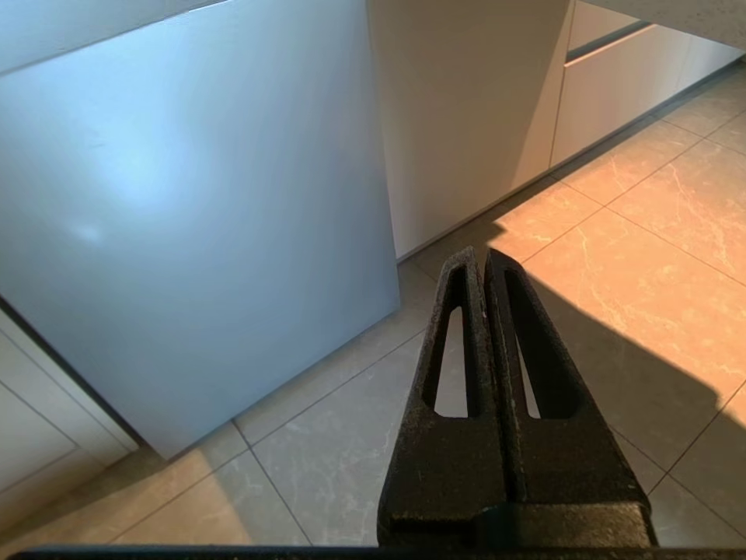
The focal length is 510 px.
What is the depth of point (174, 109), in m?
0.66
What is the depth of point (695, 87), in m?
2.00
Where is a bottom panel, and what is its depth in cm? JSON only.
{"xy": [172, 232], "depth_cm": 74.9}
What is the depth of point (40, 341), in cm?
79.0
